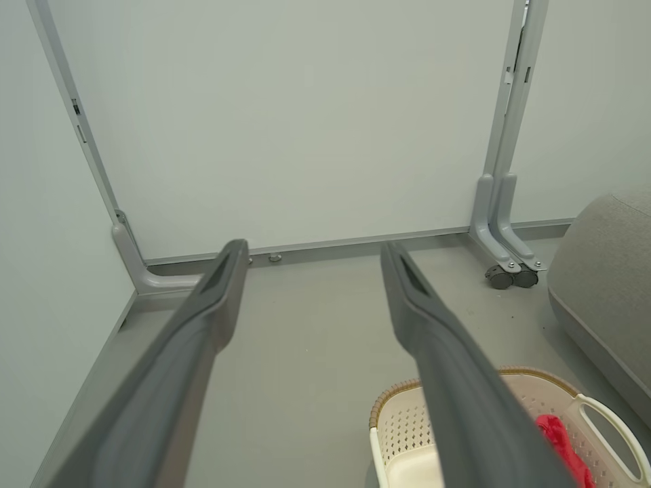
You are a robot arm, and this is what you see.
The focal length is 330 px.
Question: depth from camera for the spot at x=119, y=363
Use cm. A rough figure will do.
Answer: 71 cm.

Question: depth from camera for the spot at x=368, y=175
Use cm. A rough figure will do.
Answer: 86 cm.

Question: depth from camera for the basket near x=405, y=421
Use cm. A rough figure will do.
Answer: 50 cm.

Question: depth from camera for the spot at x=167, y=50
Use cm. A rough figure will do.
Answer: 64 cm.

Question: depth from camera for the spot at x=611, y=282
Use cm. A rough figure will do.
Answer: 55 cm.

Question: depth from camera for the spot at x=609, y=120
Use cm. A rough figure will do.
Answer: 87 cm.

Question: What's the distance to the spot at x=474, y=261 from the camera position? Use cm. A rough figure will do.
Answer: 96 cm.

